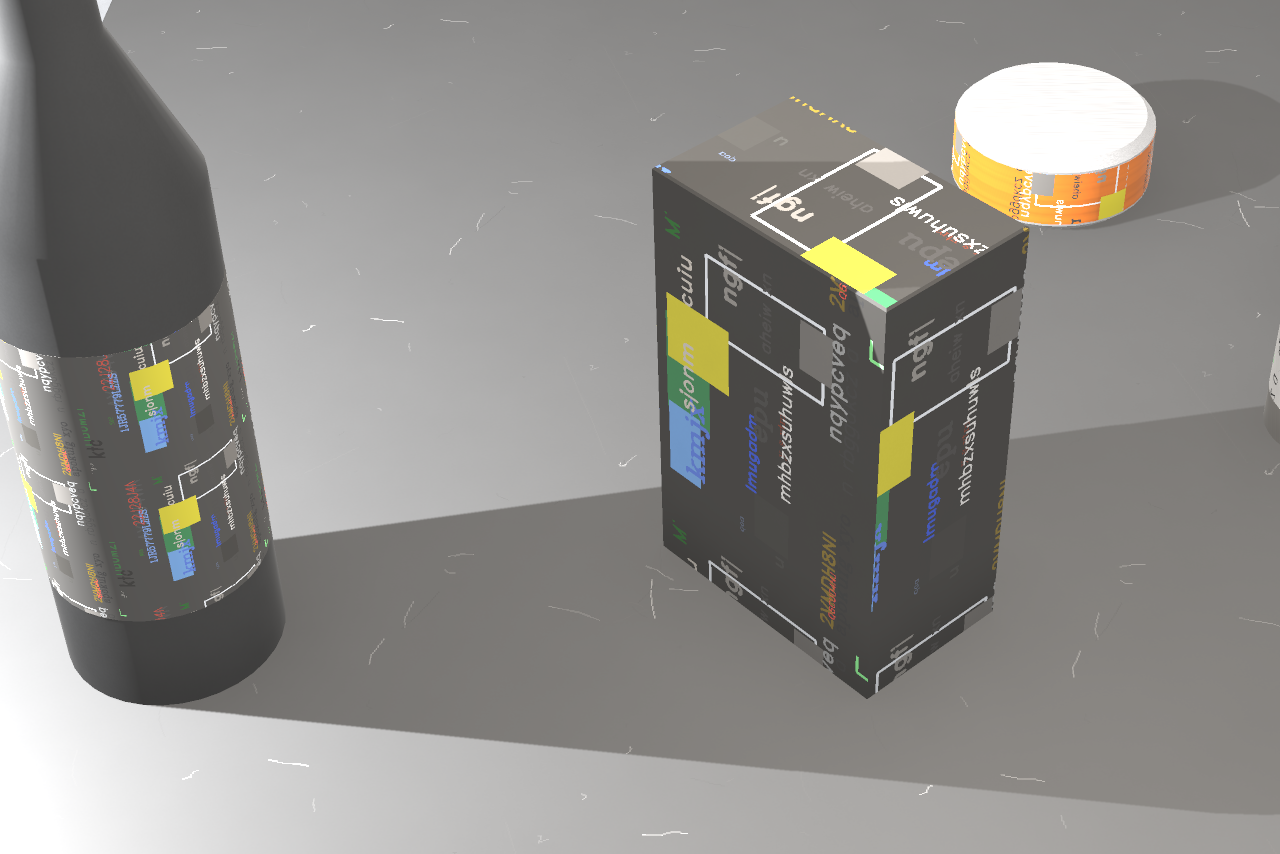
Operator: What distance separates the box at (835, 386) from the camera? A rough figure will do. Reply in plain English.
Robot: Looks like 709 mm.
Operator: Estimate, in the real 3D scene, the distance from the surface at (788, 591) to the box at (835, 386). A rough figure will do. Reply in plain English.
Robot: I get 102 mm.
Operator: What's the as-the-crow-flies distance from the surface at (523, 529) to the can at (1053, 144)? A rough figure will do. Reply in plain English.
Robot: 292 mm or so.
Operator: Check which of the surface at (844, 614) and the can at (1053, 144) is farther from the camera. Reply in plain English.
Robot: The can at (1053, 144) lies farther out.
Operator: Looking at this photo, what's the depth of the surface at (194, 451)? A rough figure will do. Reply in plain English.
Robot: Close to 726 mm.
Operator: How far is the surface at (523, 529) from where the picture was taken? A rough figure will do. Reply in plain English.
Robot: The surface at (523, 529) sits about 847 mm away.
